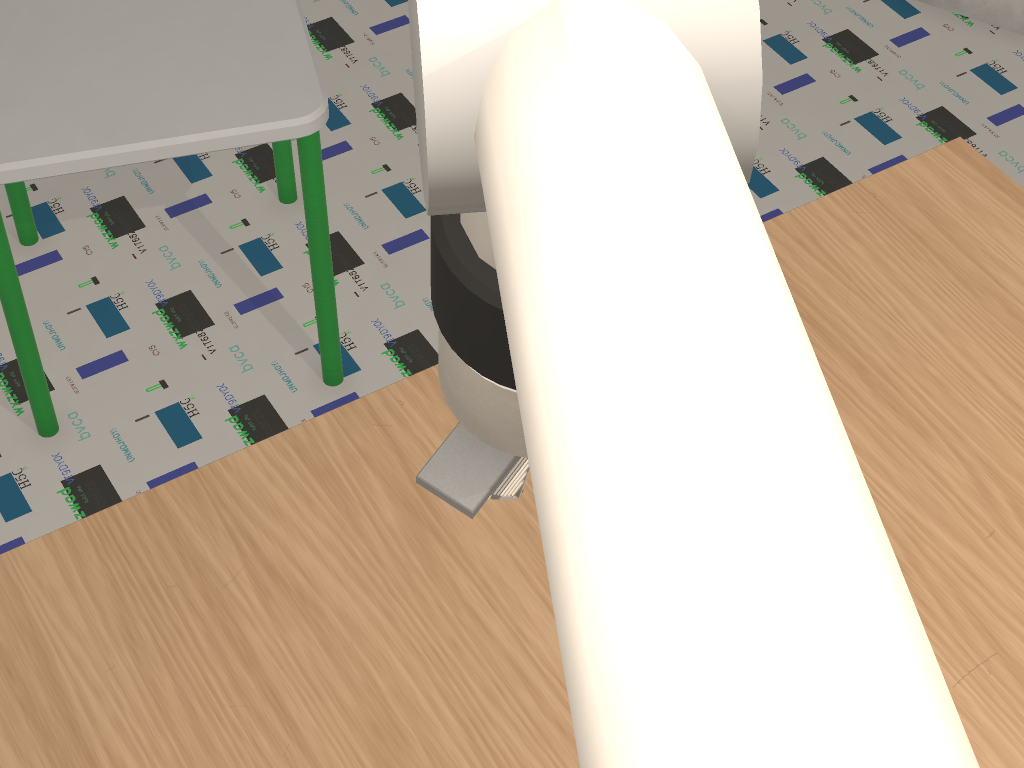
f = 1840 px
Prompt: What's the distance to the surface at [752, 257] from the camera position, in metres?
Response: approximately 0.354 m

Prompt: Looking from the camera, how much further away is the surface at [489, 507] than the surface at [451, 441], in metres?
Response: approximately 0.515 m

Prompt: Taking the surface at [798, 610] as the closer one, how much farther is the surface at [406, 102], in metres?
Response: approximately 2.618 m

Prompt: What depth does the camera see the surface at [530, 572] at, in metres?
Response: approximately 1.095 m

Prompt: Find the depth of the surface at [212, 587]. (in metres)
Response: approximately 1.088 m

